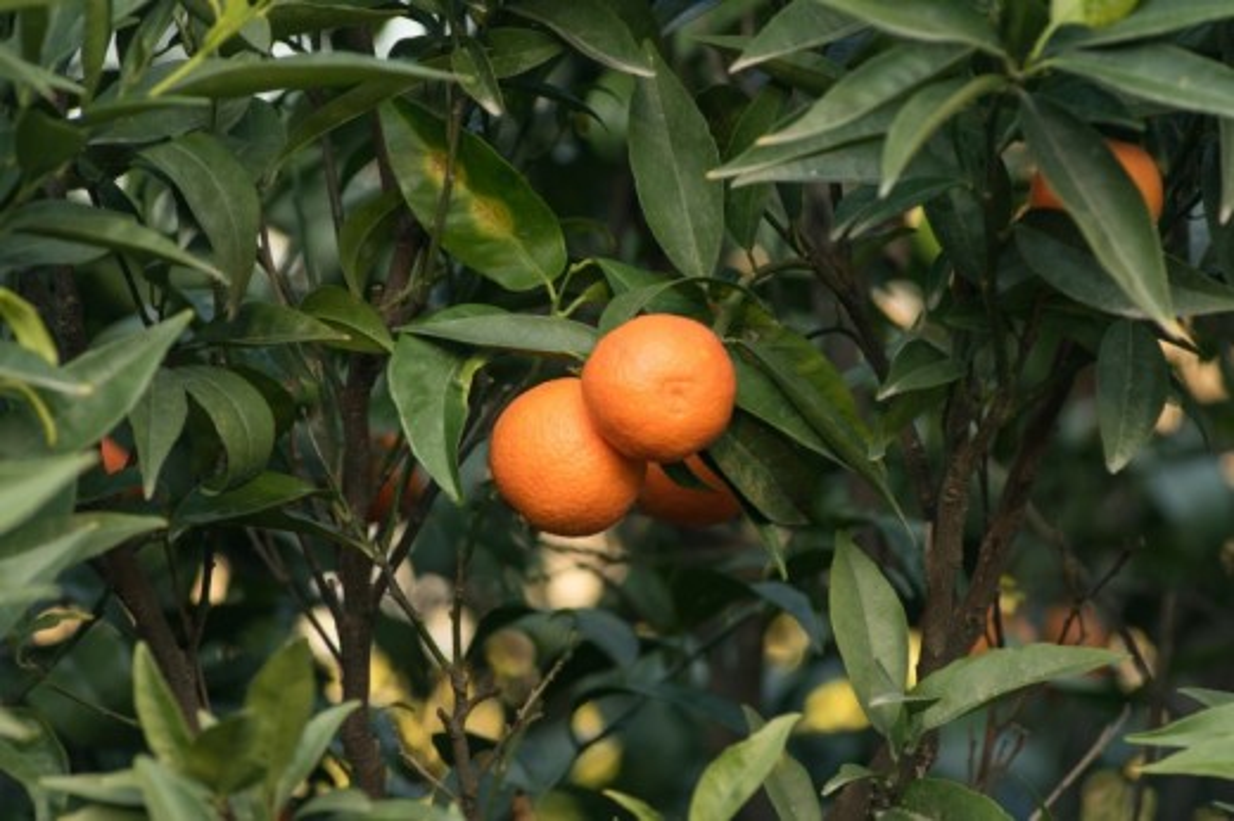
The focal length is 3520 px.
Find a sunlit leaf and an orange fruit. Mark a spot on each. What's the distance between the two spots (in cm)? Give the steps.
Sunlit leaf: at (675, 172), depth ≈ 141.2 cm
Orange fruit: at (561, 463), depth ≈ 135.5 cm
Difference in the image plane ≈ 12.5 cm
Depth difference = 141.2 − 135.5 = 5.7 cm
Distance = √(difference in the image plane² + depth difference²) = √(12.5² + 5.7²) = 13.7 cm
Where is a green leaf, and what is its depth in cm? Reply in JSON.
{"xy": [297, 74], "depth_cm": 123.7}
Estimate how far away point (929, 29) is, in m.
1.199
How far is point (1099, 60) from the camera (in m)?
1.218
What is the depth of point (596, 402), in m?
1.333
